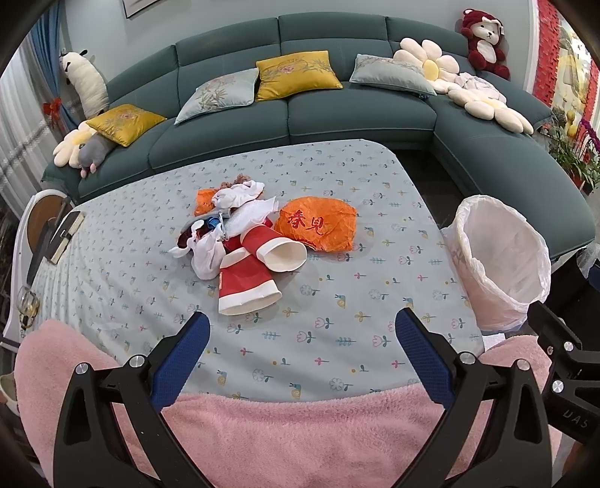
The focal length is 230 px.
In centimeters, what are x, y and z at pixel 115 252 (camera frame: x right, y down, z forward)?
(-44.5, 1.9, 42.3)

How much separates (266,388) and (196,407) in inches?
3.87

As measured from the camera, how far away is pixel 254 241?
317 millimetres

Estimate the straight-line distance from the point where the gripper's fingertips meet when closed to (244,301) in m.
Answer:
0.18

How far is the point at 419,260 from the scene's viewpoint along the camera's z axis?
33.2cm

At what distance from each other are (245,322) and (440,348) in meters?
0.28

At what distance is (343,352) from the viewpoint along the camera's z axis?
0.27 m

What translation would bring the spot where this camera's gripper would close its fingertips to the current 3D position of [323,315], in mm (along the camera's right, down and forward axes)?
(30, 62, 170)

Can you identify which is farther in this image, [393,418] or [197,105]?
[197,105]

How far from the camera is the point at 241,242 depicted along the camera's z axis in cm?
34.2

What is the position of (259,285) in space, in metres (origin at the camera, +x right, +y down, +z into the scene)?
(-0.056, 0.056, 0.306)

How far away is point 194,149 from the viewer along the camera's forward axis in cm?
90.6

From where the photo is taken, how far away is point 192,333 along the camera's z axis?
3.65 inches

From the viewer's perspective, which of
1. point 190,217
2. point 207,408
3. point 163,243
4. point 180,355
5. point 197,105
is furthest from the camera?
point 197,105

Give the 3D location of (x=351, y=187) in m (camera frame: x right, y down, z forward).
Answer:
(0.103, -0.114, 0.451)

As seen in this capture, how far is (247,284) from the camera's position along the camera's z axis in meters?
0.31

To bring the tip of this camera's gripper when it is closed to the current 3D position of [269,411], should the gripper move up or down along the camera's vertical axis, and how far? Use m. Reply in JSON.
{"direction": "down", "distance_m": 0.163}

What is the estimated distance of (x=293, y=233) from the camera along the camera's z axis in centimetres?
37.0

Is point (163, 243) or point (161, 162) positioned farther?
point (161, 162)

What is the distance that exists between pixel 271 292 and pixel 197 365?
153 millimetres

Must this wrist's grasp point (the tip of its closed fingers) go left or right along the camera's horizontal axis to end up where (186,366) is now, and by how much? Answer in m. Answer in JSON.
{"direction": "left", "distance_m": 0.050}

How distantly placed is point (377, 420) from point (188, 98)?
5.635ft

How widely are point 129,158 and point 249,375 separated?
1239 mm

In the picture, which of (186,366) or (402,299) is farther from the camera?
(402,299)

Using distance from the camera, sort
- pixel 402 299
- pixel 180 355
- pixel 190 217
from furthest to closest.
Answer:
pixel 190 217 → pixel 402 299 → pixel 180 355

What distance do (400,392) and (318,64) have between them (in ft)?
4.40

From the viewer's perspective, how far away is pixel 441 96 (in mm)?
912
